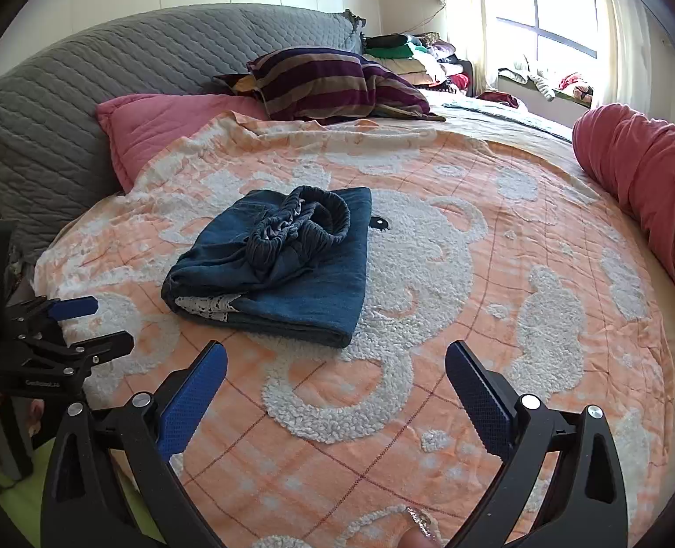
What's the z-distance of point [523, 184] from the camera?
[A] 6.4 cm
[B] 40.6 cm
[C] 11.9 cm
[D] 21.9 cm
[B] 40.6 cm
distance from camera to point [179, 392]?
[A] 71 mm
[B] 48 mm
[A] 71 mm
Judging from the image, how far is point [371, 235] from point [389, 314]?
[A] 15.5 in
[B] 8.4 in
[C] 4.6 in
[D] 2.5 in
[C] 4.6 in
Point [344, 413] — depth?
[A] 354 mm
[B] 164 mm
[B] 164 mm
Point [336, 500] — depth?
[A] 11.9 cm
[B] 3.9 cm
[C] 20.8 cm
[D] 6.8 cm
[A] 11.9 cm
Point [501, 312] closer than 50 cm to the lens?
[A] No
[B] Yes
[B] Yes
